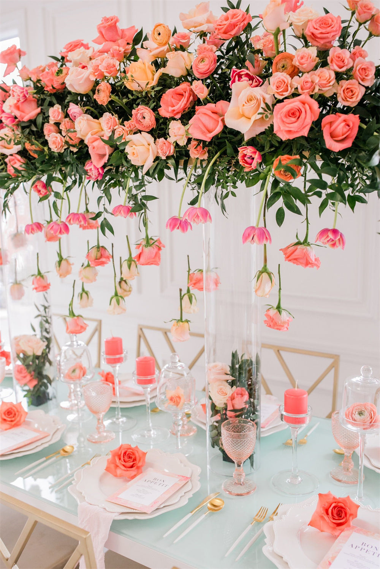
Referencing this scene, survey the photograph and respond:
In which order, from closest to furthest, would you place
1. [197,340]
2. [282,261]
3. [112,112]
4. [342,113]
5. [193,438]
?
[342,113], [112,112], [193,438], [282,261], [197,340]

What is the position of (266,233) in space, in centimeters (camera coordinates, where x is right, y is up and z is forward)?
(17, 11, 111)

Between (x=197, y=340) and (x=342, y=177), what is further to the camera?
(x=197, y=340)

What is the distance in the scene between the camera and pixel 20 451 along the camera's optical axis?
150 centimetres

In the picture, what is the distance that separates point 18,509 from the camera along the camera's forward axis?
3.43 feet

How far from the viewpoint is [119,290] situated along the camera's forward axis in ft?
5.02

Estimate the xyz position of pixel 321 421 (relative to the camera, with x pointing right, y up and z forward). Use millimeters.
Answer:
(449, -470, 1701)

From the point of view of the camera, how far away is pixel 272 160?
1.14m

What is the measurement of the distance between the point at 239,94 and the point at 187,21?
25 cm

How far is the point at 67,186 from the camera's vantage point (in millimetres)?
1798

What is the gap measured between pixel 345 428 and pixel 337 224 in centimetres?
134

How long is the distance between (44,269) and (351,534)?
4.35ft

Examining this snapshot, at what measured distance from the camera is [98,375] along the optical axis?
2.23 meters

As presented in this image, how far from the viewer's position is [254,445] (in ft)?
4.29

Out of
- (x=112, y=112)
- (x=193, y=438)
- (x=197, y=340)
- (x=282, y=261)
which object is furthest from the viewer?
(x=197, y=340)

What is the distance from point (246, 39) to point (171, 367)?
926 mm

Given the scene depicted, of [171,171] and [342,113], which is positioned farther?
[171,171]

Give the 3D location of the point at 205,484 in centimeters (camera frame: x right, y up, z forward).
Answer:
(4, -54, 134)

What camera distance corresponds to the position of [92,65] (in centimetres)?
133

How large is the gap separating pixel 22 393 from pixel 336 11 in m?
2.15

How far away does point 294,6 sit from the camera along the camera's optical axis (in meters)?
1.12

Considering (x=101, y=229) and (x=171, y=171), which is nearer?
(x=101, y=229)

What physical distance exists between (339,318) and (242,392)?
1.37 meters
